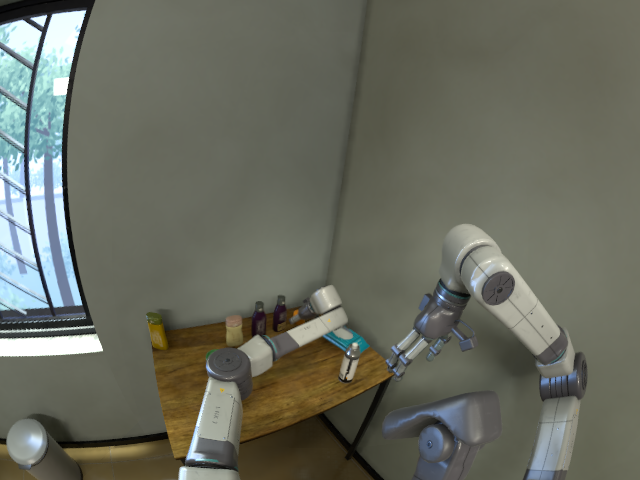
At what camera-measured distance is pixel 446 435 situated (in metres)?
0.189

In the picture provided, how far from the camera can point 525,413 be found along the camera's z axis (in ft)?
1.510

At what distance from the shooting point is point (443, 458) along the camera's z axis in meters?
0.177

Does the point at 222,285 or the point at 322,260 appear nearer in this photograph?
the point at 222,285

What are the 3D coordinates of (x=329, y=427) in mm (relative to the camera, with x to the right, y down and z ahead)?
(54, 1063, 1244)

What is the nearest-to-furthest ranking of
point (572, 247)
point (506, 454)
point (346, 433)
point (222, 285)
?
point (572, 247)
point (506, 454)
point (222, 285)
point (346, 433)

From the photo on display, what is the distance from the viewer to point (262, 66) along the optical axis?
0.725 m

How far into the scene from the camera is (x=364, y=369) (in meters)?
0.824

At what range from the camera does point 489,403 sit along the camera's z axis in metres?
0.186

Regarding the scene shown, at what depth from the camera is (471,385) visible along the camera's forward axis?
2.031 ft

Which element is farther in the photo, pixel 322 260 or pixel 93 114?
pixel 322 260

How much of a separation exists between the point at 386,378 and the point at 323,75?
1.097 meters

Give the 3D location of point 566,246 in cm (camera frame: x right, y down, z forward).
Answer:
(55.7, 1.5, 41.6)

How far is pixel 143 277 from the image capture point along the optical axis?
739 mm

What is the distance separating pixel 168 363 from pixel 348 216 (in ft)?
2.796

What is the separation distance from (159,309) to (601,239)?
1.291 m

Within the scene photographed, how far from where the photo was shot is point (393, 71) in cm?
77.8

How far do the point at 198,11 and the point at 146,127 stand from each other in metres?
0.401

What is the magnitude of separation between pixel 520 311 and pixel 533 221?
1.153 feet

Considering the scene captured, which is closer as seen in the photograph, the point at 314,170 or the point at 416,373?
the point at 416,373

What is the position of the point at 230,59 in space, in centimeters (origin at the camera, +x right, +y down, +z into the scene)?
(-27.9, -56.2, 66.1)

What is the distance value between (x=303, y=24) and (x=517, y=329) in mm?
1054

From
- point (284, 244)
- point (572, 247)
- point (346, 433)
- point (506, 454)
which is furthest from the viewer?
point (346, 433)
